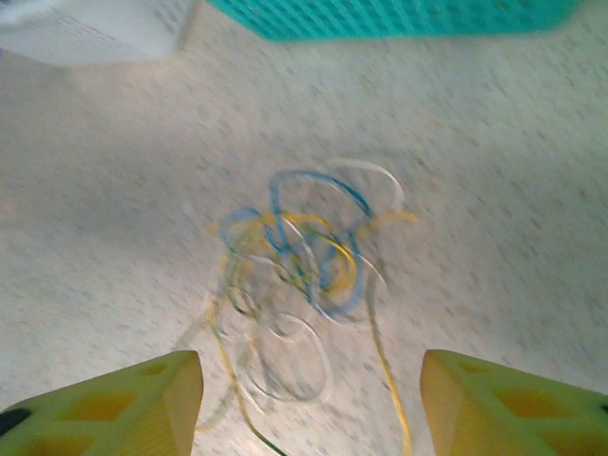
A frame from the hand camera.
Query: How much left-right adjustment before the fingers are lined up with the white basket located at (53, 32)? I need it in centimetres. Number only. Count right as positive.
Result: -20.1
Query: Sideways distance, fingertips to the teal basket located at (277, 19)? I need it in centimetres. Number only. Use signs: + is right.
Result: -2.0
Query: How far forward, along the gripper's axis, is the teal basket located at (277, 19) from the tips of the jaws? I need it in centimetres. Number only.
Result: 19.7
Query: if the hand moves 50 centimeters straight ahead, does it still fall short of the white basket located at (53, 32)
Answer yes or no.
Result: no
